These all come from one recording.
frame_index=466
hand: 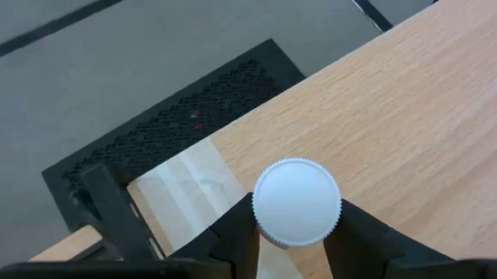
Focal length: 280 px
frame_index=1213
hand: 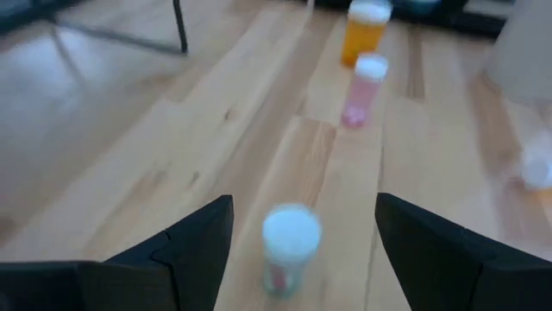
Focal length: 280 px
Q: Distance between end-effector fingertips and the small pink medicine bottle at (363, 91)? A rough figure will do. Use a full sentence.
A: The gap between the jaw tips and the small pink medicine bottle at (363, 91) is about 0.17 metres.
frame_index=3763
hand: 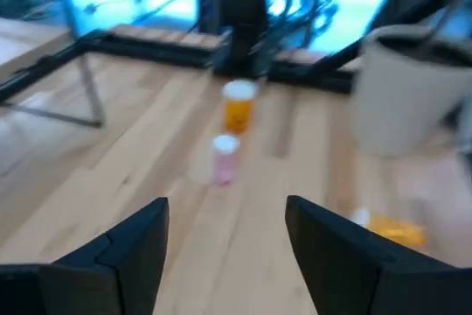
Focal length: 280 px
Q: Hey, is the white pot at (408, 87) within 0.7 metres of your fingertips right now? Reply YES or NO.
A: YES
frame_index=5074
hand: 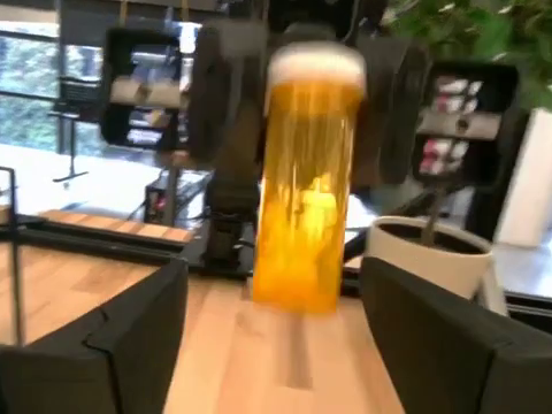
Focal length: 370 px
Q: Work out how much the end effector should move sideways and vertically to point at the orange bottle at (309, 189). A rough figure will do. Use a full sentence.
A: Getting the TCP in line with the orange bottle at (309, 189) takes 0.01 metres right and 0.03 metres up.
